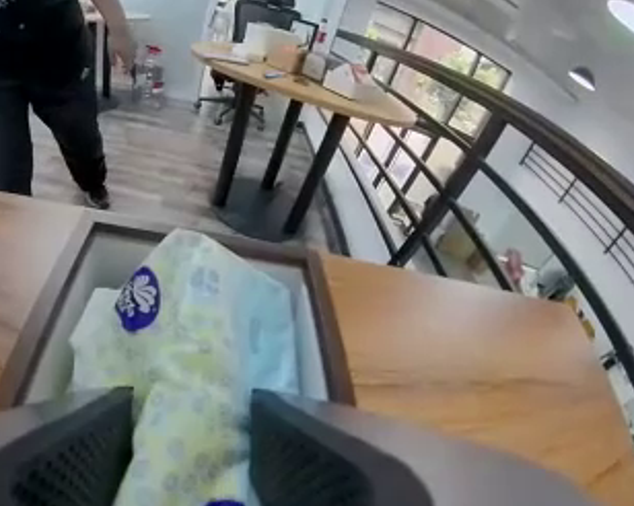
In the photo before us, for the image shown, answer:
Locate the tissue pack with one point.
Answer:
(184, 393)

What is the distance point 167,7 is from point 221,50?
1.940m

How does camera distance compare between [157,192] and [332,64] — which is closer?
[332,64]

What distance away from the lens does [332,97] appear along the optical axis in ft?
3.564

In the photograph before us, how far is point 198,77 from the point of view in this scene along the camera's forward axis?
2.735 m

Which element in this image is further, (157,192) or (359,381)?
(157,192)

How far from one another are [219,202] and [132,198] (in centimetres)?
50.4

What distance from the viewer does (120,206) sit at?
1399 millimetres

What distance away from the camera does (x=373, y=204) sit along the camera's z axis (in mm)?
1975

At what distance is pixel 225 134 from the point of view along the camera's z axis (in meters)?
2.559

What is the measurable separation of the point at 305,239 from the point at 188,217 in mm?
693

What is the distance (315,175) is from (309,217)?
49.8 centimetres

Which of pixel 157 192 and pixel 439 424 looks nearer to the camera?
pixel 439 424

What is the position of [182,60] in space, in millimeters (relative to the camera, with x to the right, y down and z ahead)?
(-1192, -1943, 2578)

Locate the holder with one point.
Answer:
[50, 311]

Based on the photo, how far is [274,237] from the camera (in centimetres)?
174.3

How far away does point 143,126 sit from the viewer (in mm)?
2141

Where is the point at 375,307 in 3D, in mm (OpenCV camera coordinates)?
(64, 58, 353)

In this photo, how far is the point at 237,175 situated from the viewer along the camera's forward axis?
210.2 centimetres
